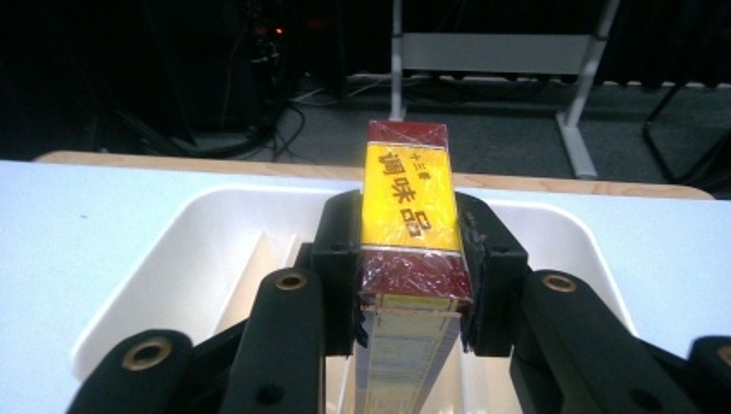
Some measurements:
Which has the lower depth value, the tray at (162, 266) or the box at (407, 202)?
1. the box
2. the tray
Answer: 1. the box
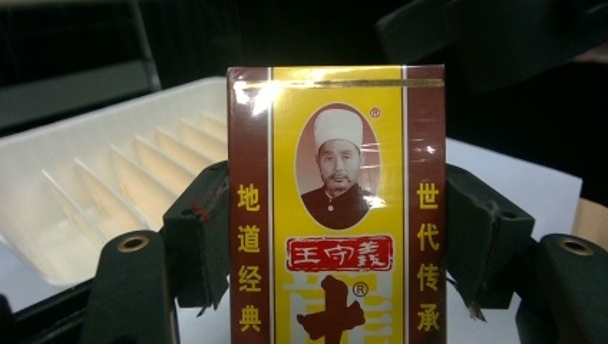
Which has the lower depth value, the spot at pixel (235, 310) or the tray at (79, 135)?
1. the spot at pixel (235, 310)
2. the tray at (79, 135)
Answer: 1. the spot at pixel (235, 310)
